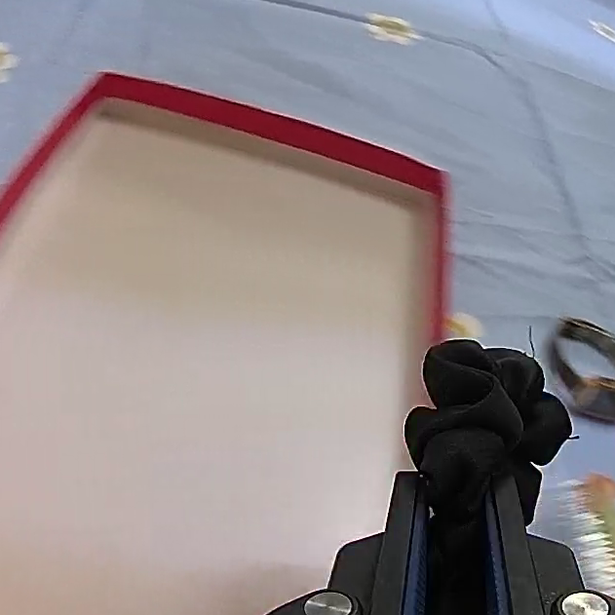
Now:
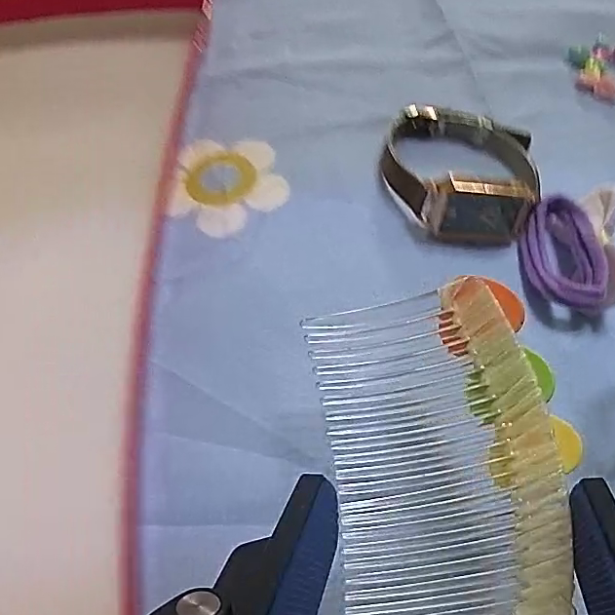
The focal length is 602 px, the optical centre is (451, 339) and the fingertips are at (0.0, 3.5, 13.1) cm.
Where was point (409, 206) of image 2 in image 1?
[565, 388]
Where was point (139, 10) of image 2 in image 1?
[382, 175]
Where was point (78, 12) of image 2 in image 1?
[325, 153]
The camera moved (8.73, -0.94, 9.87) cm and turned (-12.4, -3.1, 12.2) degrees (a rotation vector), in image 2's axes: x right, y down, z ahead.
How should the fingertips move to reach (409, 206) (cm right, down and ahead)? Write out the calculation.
Match in image 1: (565, 388)
Lens distortion: small
Corrected for the turn = (565, 388) rotated by (12.4, 3.1, -12.2) degrees = (594, 228)
Parallax in x = 594 − 409 = 185 px
Pixels from centre = 594 − 451 = 143 px
Depth = (focal length × move right − pixels from centre × move ahead) / parallax = (602 × 8.73 − 143 × 9.87) / 185 = (5255.46 − 1411.41) / 185 = 3844.05 / 185 = 20.8 cm
Right of the camera = (x − centre x) × depth / focal length = (409 − 451) × 20.8 / 602 = -1.5 cm
Down from the camera = (y − centre y) × depth / focal length = (206 − 339) × 20.8 / 602 = -4.6 cm
Offset = (right, down, depth) − fingertips = (-1.5, -4.6, 20.8) − (0.0, 3.5, 13.1) = (-1.5, -8.1, 7.7) cm
Between the fingers? no
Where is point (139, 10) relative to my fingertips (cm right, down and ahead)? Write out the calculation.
Match in image 1: (382, 175)
Lens distortion: too large to triangulate
Depth ≈ 21.2 cm
Right of the camera ≈ -13.9 cm
Down from the camera ≈ -14.6 cm
Offset = (right, down, depth) − fingertips = (-13.9, -14.6, 21.2) − (0.0, 3.5, 13.1) = (-13.9, -18.1, 8.1) cm
Between the fingers? no
